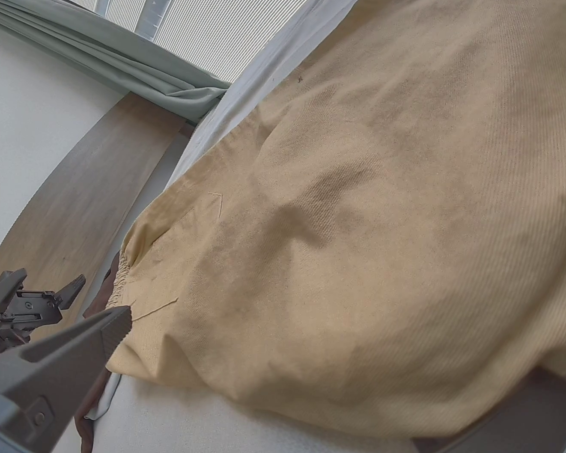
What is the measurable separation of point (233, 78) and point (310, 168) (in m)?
1.209

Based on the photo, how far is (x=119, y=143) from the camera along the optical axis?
82.4 centimetres

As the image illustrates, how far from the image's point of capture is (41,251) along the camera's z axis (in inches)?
19.86

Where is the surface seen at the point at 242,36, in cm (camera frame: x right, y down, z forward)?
(-15.0, -90.2, 81.8)

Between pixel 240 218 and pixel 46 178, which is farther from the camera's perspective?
pixel 46 178

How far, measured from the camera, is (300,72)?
182mm

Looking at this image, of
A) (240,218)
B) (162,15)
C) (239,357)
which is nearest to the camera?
(239,357)

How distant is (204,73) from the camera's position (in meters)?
0.889

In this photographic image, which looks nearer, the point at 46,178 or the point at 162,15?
the point at 46,178

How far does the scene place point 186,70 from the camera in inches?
33.78

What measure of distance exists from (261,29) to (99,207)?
1.094 m

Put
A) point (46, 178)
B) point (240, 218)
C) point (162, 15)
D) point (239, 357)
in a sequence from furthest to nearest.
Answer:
point (162, 15)
point (46, 178)
point (240, 218)
point (239, 357)

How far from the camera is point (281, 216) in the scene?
8.5cm

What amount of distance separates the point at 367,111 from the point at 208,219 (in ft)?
0.500

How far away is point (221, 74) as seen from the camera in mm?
974

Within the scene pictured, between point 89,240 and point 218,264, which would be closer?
point 218,264

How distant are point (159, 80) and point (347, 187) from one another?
1223mm

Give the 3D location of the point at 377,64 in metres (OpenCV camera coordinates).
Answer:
(0.061, -0.092, 0.109)

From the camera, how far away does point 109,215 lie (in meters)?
0.725

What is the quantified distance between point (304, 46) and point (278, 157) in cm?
28.5

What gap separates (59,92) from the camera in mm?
637

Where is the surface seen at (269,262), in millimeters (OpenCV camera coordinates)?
(-5, 14, 86)

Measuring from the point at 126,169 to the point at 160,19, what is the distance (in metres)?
0.791
